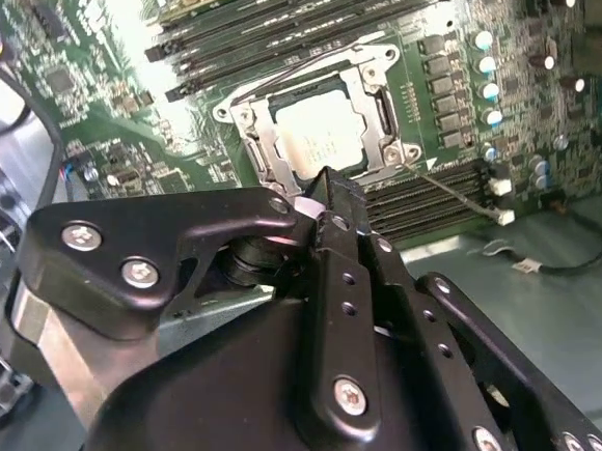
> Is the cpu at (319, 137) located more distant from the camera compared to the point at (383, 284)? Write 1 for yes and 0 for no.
1
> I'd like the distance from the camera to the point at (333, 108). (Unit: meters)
It's roughly 0.217 m from the lens.
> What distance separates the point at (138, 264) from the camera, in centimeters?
7.5 cm.
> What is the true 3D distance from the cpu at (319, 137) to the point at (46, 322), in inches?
About 6.9 in.
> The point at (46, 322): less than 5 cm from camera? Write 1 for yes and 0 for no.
0
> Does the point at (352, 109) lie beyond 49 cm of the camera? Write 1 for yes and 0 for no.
0
